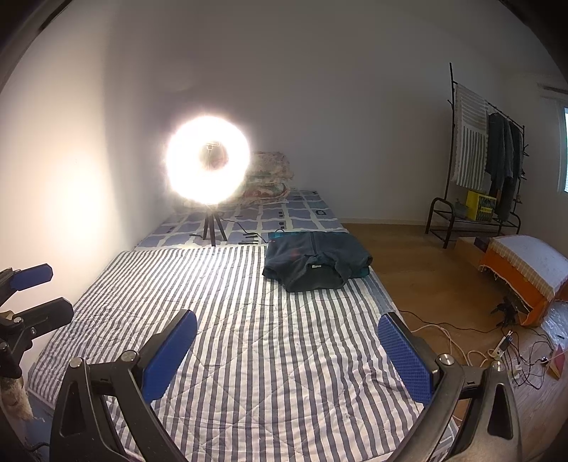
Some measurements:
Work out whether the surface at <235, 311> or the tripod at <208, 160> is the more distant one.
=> the tripod at <208, 160>
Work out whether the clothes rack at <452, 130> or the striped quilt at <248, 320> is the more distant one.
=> the clothes rack
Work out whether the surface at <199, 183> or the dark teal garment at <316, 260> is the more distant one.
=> the surface at <199, 183>
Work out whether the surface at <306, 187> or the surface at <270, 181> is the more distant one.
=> the surface at <306, 187>
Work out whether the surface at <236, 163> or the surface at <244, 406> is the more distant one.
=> the surface at <236, 163>
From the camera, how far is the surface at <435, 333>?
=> 767 millimetres
